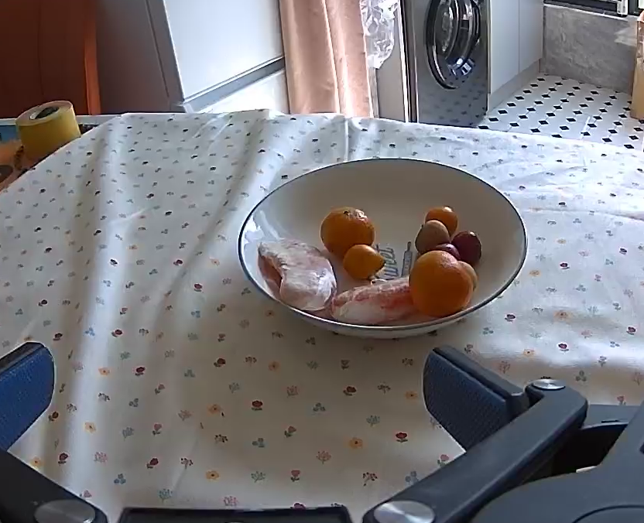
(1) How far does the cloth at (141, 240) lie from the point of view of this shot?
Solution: Around 493 millimetres.
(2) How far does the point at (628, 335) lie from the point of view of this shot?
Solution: Around 352 millimetres.
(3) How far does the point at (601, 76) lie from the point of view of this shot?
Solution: Around 2544 millimetres.
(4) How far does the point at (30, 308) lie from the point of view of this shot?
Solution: Around 421 millimetres.
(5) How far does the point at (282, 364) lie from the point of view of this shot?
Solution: Around 366 millimetres.
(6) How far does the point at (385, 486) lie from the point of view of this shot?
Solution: Around 290 millimetres.
